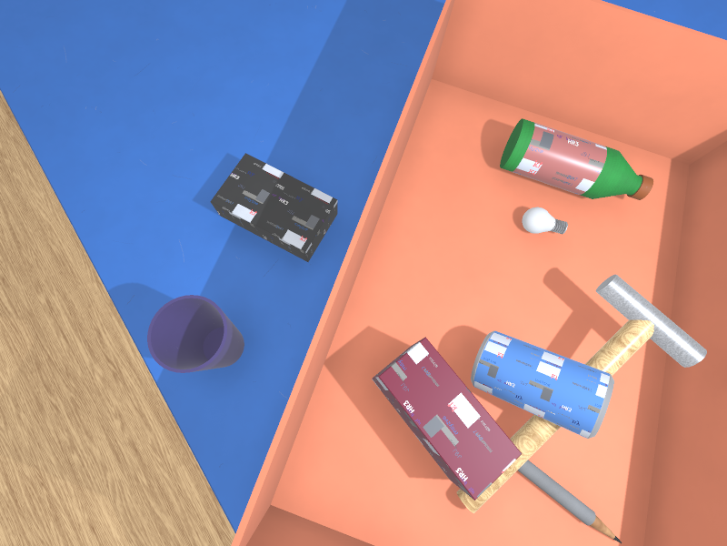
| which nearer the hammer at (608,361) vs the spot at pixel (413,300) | hammer at (608,361) |
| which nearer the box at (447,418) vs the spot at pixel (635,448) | box at (447,418) |
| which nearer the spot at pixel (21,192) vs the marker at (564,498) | marker at (564,498) |
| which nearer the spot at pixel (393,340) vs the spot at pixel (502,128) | spot at pixel (393,340) |
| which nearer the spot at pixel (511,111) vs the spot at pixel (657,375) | spot at pixel (657,375) |
